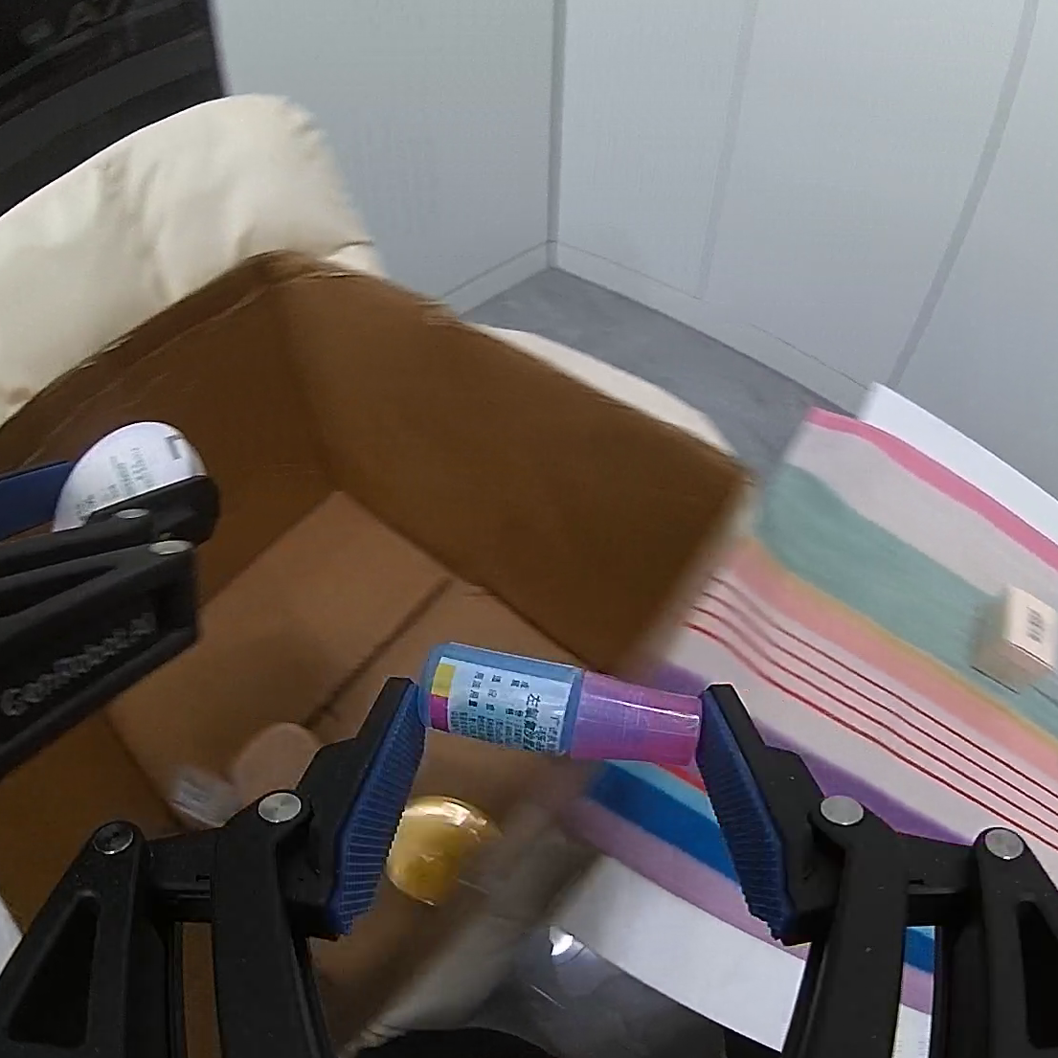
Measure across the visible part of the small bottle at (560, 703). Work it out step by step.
Physical size ~ 1.8 cm
Edge pixels: (551, 753), (568, 665)
Apparent size = sqrt((568 - 551)**2 + (753 - 665)**2) = 90 px
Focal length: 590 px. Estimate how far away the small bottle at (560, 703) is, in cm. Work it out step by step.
Depth = focal length * physical size / apparent size = 590 * 1.8 / 90 = 11.8 cm
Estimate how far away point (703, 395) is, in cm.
119.7
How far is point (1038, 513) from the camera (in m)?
0.42
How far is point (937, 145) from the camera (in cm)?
66.6
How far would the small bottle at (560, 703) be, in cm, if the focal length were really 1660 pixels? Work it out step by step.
Depth = focal length * physical size / apparent size = 1660 * 1.8 / 90 = 33.2 cm
